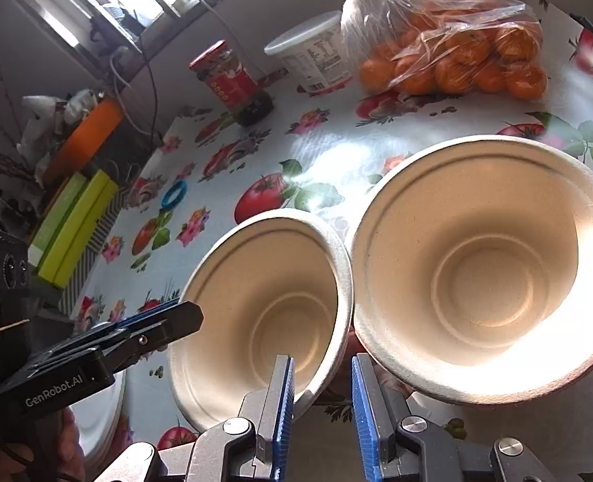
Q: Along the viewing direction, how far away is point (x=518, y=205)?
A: 13.8 cm.
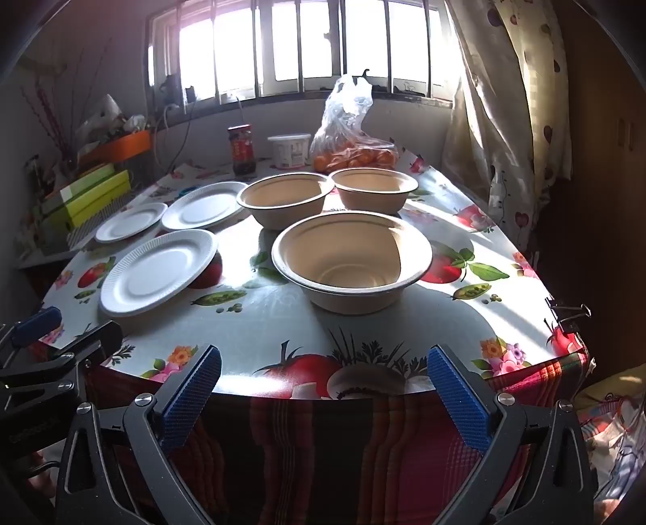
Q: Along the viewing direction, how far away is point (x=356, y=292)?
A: 15.5 cm.
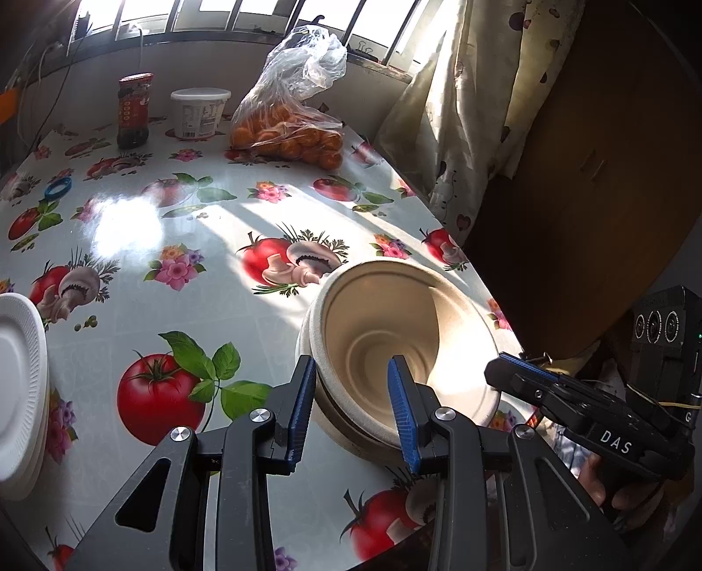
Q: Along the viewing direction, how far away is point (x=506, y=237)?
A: 86.2 cm.
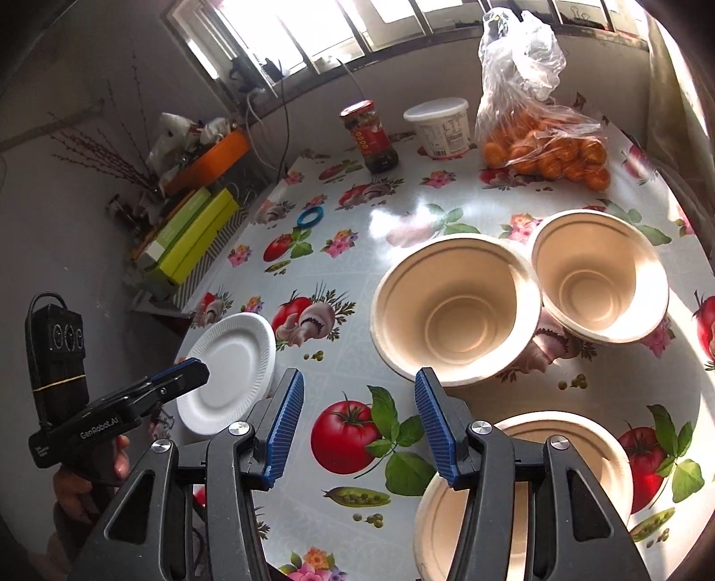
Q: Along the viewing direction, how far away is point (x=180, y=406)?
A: 29.3 cm.
